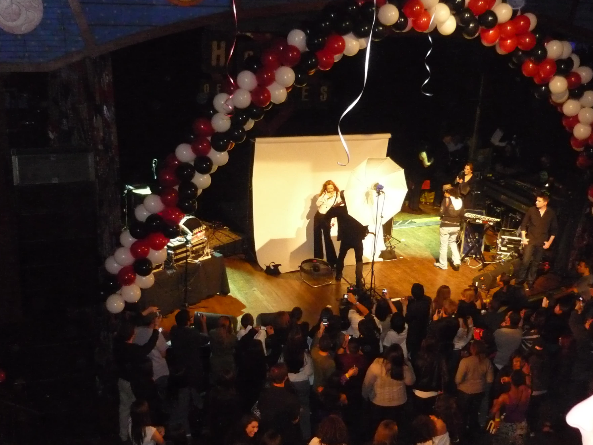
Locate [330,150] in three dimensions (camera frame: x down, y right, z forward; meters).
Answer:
(-1.09, 0.52, 10.22)

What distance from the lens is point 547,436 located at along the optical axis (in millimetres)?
6371

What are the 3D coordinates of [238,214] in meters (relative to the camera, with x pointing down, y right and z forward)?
(-0.13, -0.95, 11.00)

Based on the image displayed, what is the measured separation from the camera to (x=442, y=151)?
13.5 metres

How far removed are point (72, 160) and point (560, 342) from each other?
4.74 metres

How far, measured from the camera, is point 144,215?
6.62 m

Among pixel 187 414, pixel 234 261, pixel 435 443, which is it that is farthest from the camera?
pixel 234 261

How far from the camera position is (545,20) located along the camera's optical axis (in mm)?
7673

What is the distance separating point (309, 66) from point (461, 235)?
5226 mm

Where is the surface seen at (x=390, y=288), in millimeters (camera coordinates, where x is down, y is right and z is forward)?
(973, 1386, 9842)

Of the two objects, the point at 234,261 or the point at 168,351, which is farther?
the point at 234,261

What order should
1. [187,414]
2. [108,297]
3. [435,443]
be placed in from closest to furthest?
1. [435,443]
2. [187,414]
3. [108,297]

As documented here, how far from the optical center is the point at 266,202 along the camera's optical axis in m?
10.1

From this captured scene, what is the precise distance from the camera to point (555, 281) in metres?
8.63

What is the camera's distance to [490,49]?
40.0 ft

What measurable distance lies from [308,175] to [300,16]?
3.25m

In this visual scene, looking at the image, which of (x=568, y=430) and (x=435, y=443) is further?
(x=568, y=430)

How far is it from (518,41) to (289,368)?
4.29 m

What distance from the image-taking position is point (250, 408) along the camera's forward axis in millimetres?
5903

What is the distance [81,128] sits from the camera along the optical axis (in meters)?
7.51

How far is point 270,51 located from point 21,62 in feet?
7.46

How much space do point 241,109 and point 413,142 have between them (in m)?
7.40

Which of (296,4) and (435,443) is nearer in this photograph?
(435,443)
